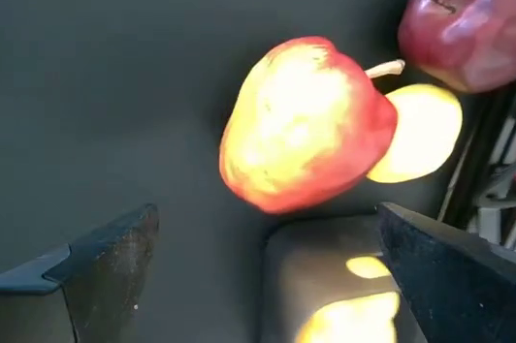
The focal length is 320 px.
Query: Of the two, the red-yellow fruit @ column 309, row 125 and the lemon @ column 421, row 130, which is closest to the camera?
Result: Pretty sure it's the red-yellow fruit.
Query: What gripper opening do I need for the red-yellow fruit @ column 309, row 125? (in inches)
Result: 2.9in wide.
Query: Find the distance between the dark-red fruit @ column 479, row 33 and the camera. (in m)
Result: Estimated at 0.166m.
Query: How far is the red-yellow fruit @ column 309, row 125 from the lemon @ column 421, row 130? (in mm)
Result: ~91mm
